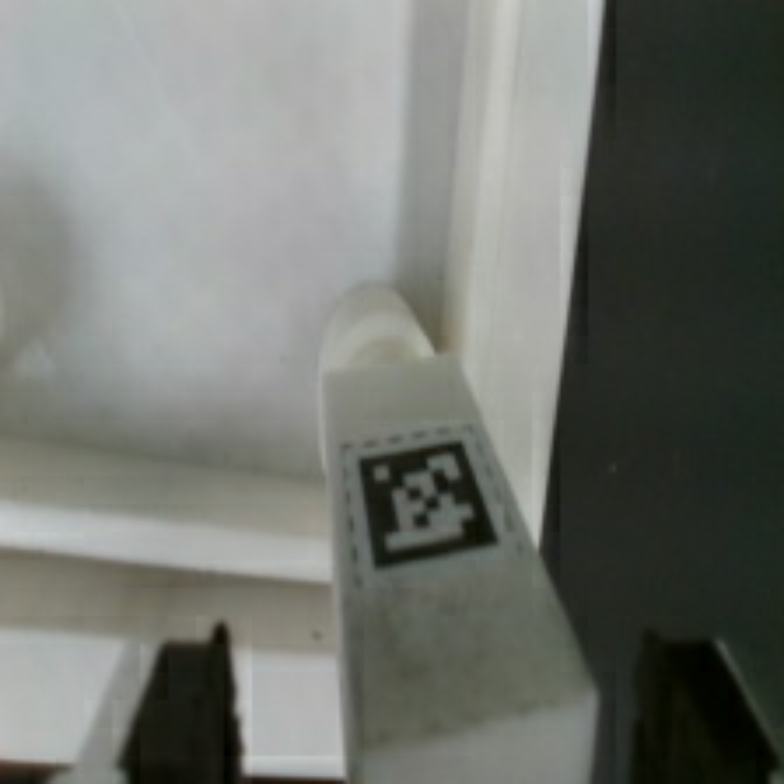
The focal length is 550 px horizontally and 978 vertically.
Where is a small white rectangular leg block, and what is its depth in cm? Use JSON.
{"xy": [460, 659], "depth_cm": 7.4}
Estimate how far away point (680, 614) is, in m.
0.200
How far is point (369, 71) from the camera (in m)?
0.150
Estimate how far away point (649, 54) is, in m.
0.168
